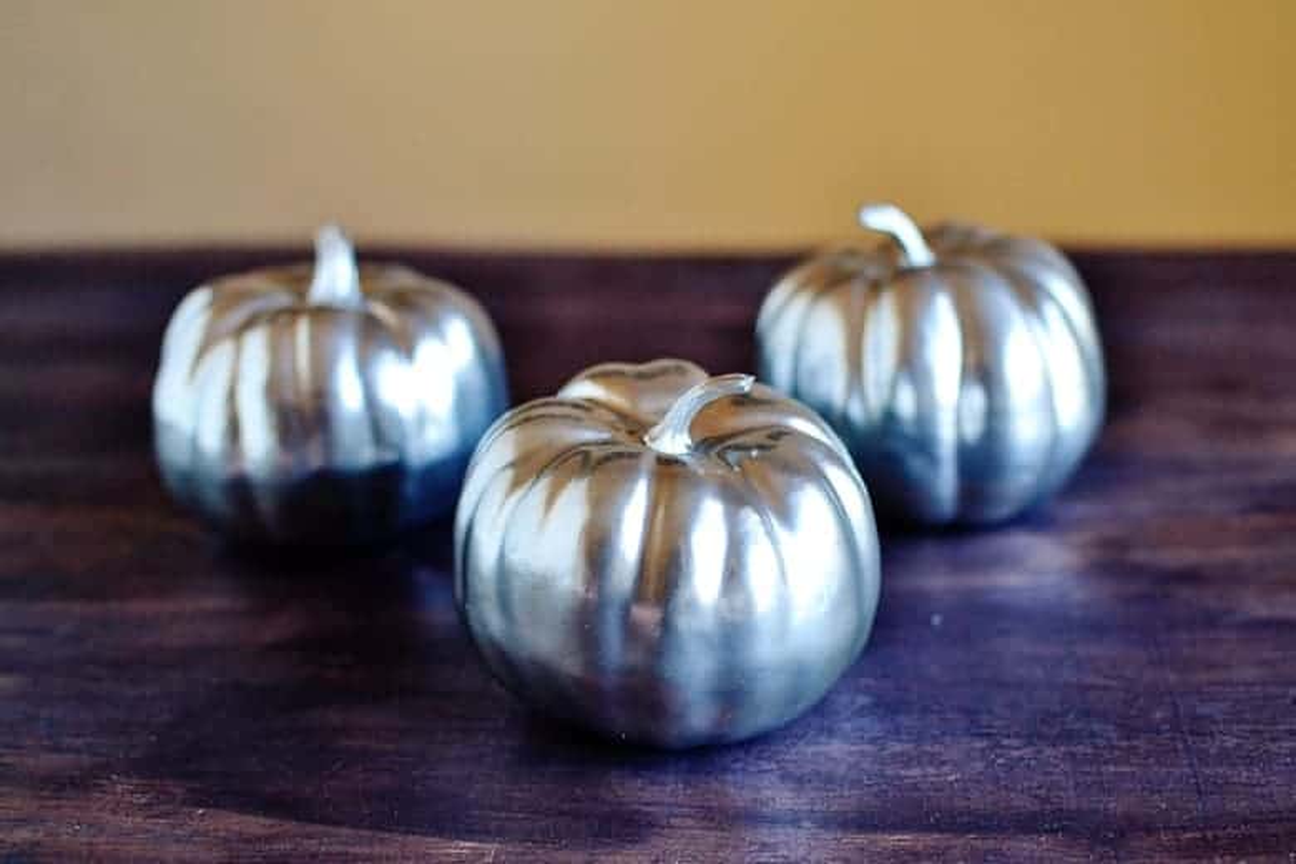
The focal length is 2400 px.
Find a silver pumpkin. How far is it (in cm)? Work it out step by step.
Position in the image: (665, 554)
Edge pixels: (456, 520), (878, 590)
Span in the image = sqrt((878 - 456)**2 + (590 - 520)**2) = 428 px
Real span ~ 8.1 cm
Depth = focal length * real span / span in the image = 2400 * 8.1 / 428 = 45.4 cm
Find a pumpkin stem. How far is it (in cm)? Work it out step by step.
Position in the image: (690, 409)
Edge pixels: (652, 447), (741, 374)
Span in the image = sqrt((741 - 652)**2 + (447 - 374)**2) = 115 px
Real span ~ 2.2 cm
Depth = focal length * real span / span in the image = 2400 * 2.2 / 115 = 45.9 cm
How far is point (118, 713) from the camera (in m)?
0.482
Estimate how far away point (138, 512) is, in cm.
57.4
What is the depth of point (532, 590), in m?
0.451
